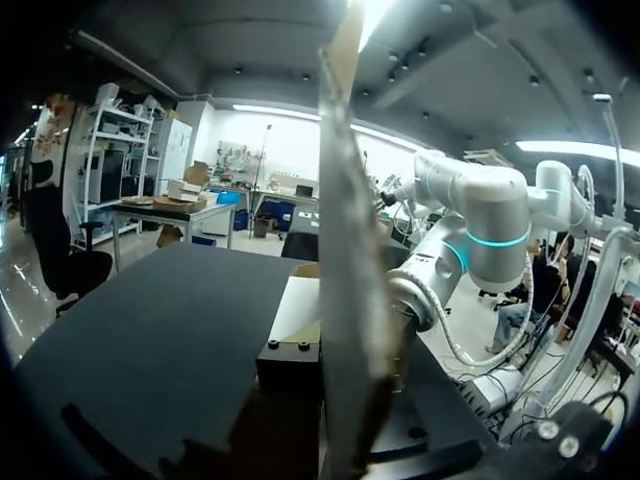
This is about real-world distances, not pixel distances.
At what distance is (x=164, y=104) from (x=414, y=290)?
16.425ft

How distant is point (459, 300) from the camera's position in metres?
2.487

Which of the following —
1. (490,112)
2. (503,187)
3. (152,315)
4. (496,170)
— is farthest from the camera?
(490,112)

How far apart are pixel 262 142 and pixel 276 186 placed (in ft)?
3.567

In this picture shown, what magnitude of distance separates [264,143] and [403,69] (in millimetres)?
3208

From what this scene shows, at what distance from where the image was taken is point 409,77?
2.368 m

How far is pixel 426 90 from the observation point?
288.3 centimetres

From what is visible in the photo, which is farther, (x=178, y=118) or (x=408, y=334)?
(x=178, y=118)

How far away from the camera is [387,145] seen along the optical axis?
4599mm

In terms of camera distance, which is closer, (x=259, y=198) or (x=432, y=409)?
(x=432, y=409)

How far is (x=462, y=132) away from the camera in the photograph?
154.64 inches

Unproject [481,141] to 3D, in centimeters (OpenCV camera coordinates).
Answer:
(377.2, -237.0, 375.6)

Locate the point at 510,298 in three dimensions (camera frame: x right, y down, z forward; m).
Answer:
(2.770, 0.849, 2.212)

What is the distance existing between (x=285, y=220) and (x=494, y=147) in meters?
4.866

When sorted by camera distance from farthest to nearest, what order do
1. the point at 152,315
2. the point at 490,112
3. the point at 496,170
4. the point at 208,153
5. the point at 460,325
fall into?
the point at 208,153, the point at 490,112, the point at 460,325, the point at 152,315, the point at 496,170

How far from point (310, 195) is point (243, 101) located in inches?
98.38

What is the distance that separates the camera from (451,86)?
7.927 ft

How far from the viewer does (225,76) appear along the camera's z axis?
337.1 cm

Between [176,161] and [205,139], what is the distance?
43.76 inches

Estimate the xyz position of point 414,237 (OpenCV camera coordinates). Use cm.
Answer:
(90.8, -2.8, 197.9)

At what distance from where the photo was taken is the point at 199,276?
0.474 m

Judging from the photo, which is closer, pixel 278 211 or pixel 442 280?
pixel 442 280

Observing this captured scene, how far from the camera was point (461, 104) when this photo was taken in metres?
2.855
